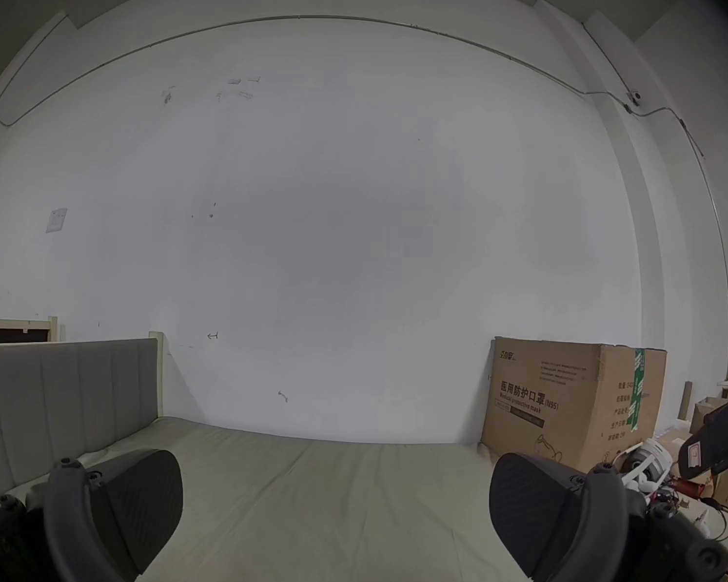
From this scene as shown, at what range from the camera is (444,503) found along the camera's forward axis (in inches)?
23.69

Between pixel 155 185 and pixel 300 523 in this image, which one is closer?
pixel 300 523

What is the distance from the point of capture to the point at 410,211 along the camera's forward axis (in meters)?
1.229

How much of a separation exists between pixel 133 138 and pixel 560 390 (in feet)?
7.853

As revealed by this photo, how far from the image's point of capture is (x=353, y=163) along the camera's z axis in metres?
1.234

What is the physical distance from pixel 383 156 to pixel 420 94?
1.813 feet

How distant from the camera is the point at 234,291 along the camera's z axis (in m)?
1.102

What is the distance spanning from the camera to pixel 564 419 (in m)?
0.661

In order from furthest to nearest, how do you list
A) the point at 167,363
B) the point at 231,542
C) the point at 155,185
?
the point at 155,185 → the point at 167,363 → the point at 231,542

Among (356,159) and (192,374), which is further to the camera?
(356,159)

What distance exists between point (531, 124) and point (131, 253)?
2444 millimetres

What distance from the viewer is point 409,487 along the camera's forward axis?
693mm

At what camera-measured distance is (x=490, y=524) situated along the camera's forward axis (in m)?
0.484

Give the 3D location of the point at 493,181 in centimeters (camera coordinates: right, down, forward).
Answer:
(68.0, -58.3, 130.2)

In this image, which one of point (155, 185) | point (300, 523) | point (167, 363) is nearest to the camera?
point (300, 523)

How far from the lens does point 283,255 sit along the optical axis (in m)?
1.144

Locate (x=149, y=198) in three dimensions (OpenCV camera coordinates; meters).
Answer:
(-1.078, -0.516, 1.097)

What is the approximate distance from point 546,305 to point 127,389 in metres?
1.921

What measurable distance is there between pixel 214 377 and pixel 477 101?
2.087m

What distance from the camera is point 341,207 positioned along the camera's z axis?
1198 millimetres

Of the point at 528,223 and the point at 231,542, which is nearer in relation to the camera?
the point at 231,542

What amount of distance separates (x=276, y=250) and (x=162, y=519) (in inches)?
45.84

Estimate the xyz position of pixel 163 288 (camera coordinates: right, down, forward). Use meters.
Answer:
(-0.920, -0.035, 1.057)
